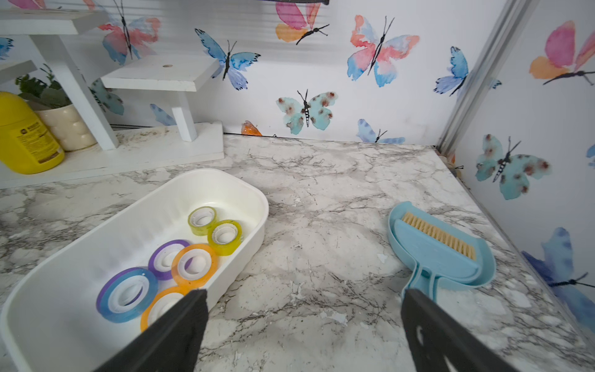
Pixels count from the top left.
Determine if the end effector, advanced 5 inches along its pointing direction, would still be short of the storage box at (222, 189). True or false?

true

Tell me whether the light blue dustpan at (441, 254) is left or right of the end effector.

right

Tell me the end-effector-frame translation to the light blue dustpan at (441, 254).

7.9 inches right, 5.0 inches down, 6.3 inches forward

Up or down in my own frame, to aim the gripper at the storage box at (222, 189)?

down

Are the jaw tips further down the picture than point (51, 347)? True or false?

false

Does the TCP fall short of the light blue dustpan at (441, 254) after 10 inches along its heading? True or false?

false

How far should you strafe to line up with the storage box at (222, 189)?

4.9 inches left

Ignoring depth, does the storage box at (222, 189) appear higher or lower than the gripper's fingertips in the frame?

higher

